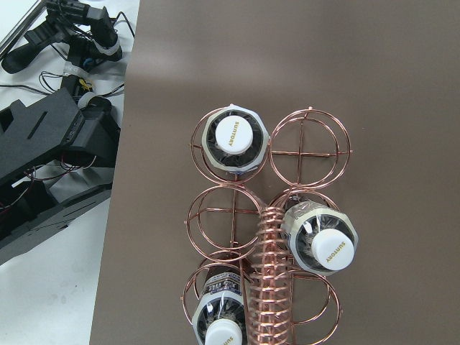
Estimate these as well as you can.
estimated width of the white cap seen at column 333, row 249: 3 centimeters
